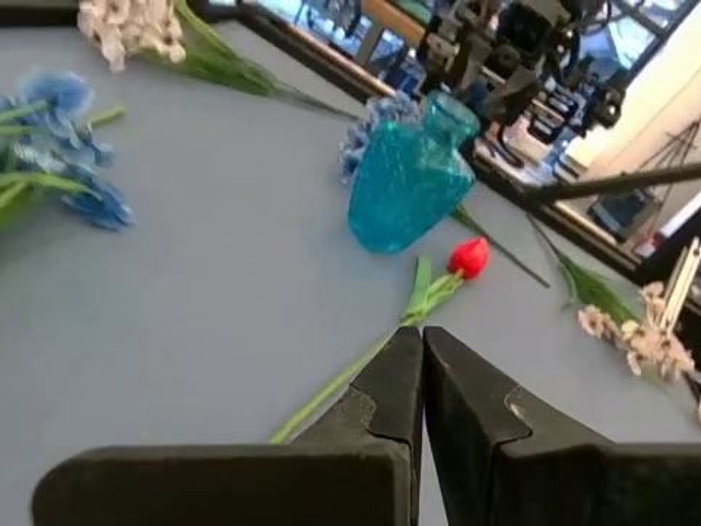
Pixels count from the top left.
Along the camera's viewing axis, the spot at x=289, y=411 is 9 in out.
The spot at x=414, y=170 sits 14 in from the camera.
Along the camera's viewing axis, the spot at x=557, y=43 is 19 in out.
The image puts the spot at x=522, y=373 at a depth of 14 in.
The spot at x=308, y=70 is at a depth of 27 in.
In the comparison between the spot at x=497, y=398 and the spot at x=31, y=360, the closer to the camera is the spot at x=497, y=398.
